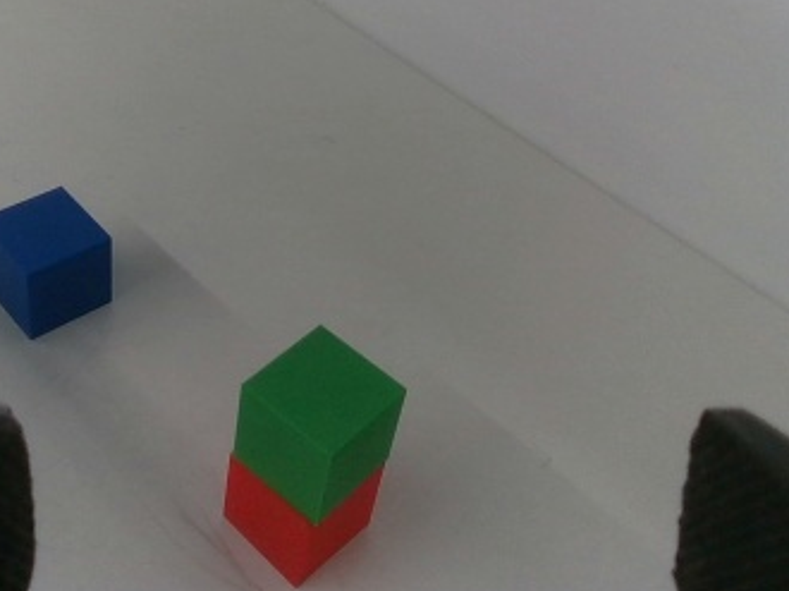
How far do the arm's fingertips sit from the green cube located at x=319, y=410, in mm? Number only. 330
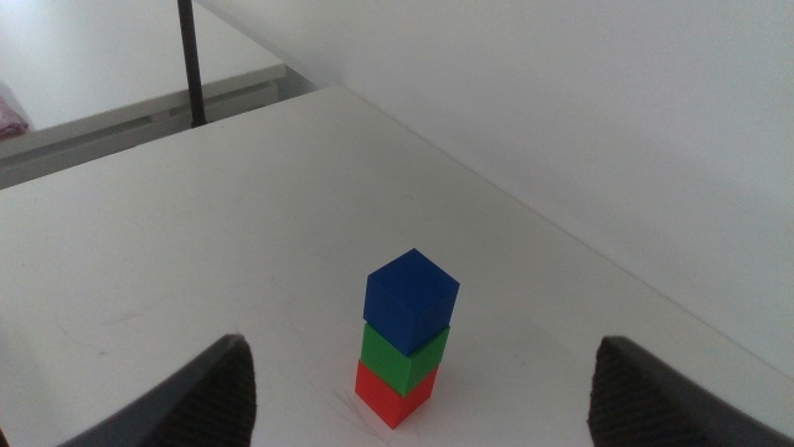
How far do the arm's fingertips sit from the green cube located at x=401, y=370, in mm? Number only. 335
